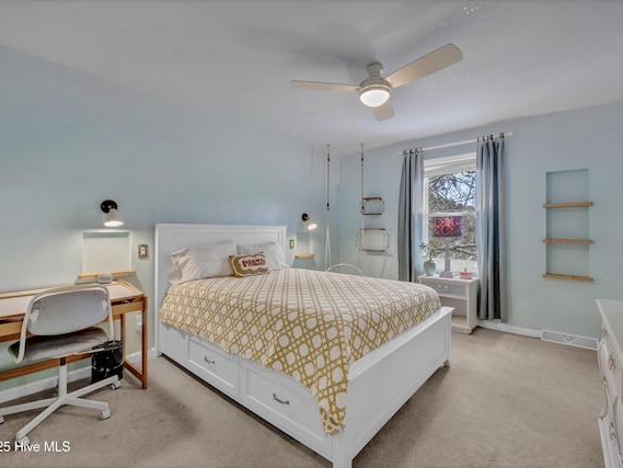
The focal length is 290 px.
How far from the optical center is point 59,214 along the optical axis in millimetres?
2406

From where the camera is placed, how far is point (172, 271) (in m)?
2.87

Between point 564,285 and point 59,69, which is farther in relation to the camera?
point 564,285

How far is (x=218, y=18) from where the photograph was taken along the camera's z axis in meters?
1.83

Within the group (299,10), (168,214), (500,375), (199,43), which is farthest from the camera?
(168,214)

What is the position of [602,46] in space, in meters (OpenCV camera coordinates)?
(2.09, -1.34, 2.00)

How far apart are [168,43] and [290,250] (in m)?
2.86

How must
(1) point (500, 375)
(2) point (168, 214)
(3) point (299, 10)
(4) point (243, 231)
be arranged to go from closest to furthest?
(3) point (299, 10) < (1) point (500, 375) < (2) point (168, 214) < (4) point (243, 231)

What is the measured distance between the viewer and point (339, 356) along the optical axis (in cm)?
148

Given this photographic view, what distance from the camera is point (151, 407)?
6.84ft

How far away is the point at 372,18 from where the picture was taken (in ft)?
5.82

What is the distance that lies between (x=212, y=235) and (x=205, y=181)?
62 cm

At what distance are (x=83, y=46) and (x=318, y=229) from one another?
3448 millimetres

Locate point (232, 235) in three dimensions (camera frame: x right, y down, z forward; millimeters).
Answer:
(-937, 15, 3501)

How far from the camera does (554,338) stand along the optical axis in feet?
10.5

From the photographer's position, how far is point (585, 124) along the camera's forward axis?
3019mm

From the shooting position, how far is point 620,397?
1129mm

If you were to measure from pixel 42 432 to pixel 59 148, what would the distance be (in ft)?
6.62

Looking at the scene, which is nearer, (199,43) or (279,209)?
(199,43)

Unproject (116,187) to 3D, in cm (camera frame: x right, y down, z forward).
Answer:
(-176, -42, 269)

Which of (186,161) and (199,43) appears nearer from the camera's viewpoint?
(199,43)

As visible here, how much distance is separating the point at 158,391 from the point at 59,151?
2.06 metres

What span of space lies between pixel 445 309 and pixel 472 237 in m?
1.76
